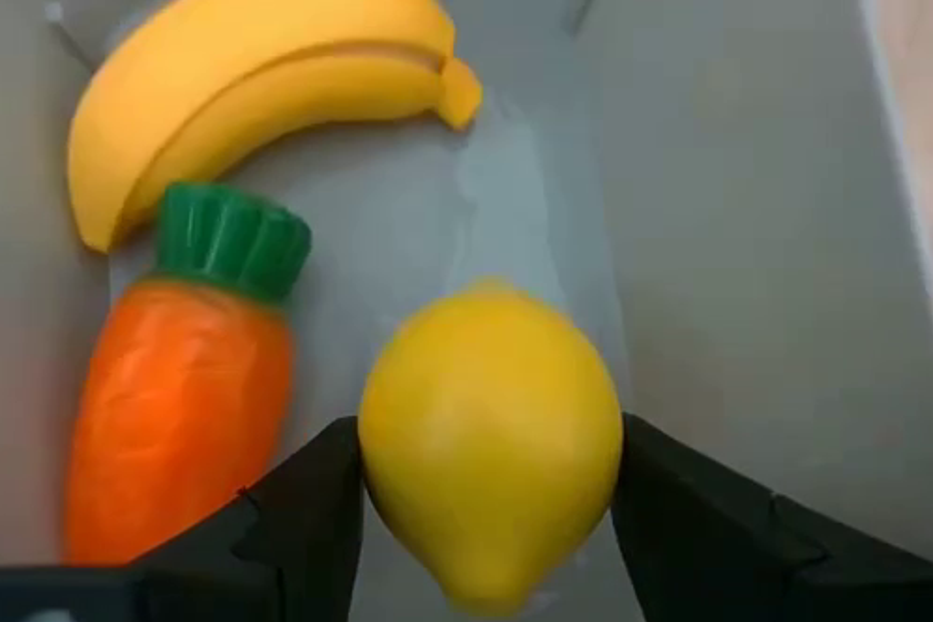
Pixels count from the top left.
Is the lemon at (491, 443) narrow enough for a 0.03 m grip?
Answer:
No.
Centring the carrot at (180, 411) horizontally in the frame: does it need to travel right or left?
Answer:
Right.
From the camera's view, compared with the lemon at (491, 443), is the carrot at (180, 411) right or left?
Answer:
Left.
